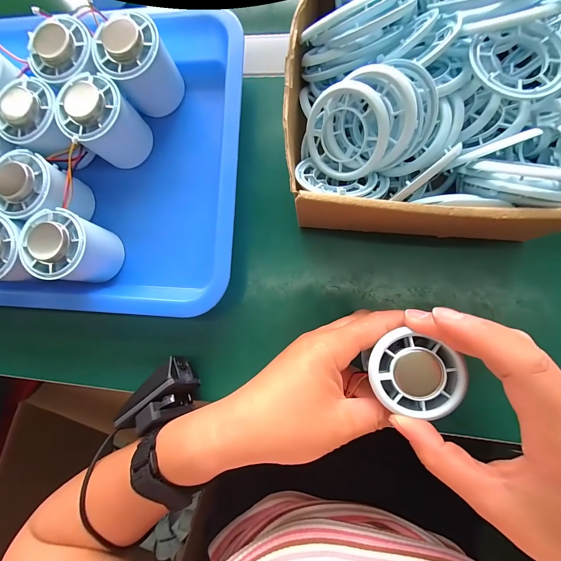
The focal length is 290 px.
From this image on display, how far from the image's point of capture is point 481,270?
0.772 ft

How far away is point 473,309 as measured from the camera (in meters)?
0.232

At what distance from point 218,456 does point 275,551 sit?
0.087m

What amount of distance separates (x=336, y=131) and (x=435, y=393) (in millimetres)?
185

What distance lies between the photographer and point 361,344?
0.188 m

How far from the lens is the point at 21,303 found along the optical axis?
0.239 metres

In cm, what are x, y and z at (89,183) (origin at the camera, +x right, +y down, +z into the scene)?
(-18.2, -9.2, 27.4)

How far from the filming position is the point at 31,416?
574mm

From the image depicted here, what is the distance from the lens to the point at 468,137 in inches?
7.77

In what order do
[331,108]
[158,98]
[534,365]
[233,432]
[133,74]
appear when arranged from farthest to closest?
1. [158,98]
2. [133,74]
3. [331,108]
4. [233,432]
5. [534,365]

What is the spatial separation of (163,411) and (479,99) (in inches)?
12.22

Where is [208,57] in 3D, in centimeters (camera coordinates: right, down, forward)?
(-6.5, -20.2, 26.6)

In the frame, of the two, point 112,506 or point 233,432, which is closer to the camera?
point 233,432

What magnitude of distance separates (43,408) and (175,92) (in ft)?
2.187

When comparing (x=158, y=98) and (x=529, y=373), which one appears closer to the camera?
(x=529, y=373)

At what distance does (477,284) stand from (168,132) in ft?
1.006

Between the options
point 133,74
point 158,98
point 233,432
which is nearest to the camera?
point 233,432

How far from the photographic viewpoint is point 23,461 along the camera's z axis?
1.906 feet

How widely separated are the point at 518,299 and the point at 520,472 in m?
0.141

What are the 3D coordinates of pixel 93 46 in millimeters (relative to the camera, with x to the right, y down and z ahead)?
(-147, -184, 230)

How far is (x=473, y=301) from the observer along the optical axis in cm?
23.4

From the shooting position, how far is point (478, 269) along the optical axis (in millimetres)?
236

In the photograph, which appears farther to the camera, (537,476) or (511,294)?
(511,294)
